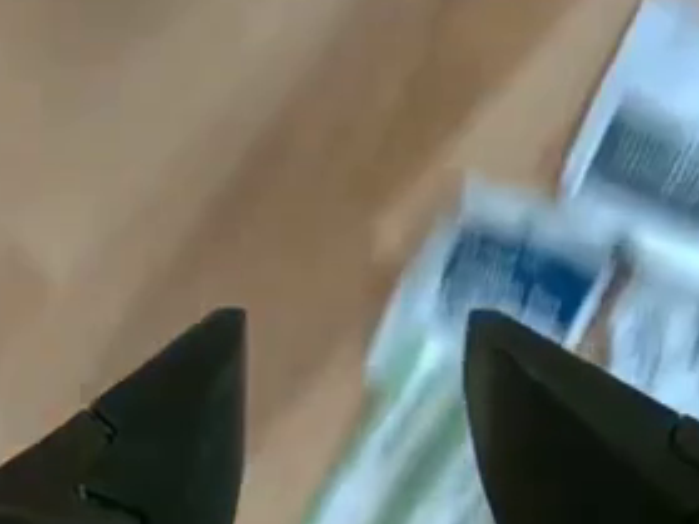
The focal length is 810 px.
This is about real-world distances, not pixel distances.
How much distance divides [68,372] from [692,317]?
14.2 cm

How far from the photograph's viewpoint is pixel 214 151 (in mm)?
161

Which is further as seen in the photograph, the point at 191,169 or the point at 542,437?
the point at 191,169

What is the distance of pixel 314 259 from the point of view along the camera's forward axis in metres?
0.173

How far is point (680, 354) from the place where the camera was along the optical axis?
199mm

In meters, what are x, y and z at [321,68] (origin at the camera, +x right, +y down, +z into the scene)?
(-0.006, -0.039, 0.163)

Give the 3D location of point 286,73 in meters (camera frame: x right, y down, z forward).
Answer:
(-0.013, -0.038, 0.161)

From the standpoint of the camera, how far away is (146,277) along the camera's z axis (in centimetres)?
16.4

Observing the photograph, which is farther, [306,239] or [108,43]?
[306,239]

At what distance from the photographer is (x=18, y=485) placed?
0.061 m

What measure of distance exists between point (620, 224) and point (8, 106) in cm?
13.1

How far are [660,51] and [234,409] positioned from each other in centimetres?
13.3

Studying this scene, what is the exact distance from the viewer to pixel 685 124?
184 millimetres

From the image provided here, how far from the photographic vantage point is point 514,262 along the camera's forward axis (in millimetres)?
182

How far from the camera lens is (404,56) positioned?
0.166 m

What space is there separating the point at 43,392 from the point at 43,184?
0.143 ft

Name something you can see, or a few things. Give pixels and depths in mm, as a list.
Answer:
- packets [682, 166]: 186 mm

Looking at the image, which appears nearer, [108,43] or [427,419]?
[108,43]
